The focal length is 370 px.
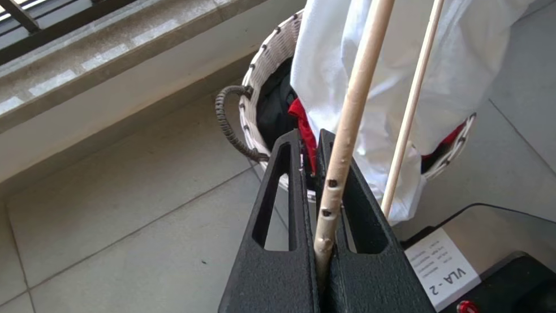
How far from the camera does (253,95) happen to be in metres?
0.650

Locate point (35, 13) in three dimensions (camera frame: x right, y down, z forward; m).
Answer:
(-0.479, -0.282, 0.722)

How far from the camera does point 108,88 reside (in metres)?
0.815

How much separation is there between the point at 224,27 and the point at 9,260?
2.580 ft

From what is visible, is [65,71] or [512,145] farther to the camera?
[512,145]

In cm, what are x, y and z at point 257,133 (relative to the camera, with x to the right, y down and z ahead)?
(-3.6, -3.9, 62.8)

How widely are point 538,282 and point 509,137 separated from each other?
446 mm

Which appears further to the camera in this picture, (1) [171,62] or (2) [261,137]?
(1) [171,62]

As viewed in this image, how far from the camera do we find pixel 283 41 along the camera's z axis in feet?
2.219

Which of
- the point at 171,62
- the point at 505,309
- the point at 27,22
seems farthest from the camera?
the point at 171,62

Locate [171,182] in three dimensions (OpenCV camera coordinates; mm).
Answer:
(-277, 67, 953)

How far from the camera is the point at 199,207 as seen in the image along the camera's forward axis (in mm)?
932

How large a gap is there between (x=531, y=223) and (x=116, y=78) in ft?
2.783

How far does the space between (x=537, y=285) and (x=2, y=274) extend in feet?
3.769

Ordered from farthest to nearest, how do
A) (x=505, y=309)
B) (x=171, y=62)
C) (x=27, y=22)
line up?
(x=171, y=62), (x=27, y=22), (x=505, y=309)

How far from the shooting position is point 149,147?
0.981 metres

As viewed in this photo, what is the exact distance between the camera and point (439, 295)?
581 millimetres

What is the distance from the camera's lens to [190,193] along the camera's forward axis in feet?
3.092

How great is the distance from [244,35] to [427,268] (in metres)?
0.655

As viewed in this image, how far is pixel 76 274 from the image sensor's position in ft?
2.954

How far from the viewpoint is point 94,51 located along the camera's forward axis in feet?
2.500

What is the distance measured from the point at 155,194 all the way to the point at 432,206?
68.8 centimetres
